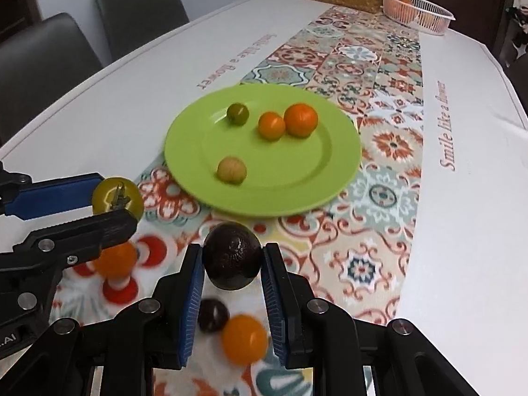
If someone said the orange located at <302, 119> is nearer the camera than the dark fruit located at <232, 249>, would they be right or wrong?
wrong
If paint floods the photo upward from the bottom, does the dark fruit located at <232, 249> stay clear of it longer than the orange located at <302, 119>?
no
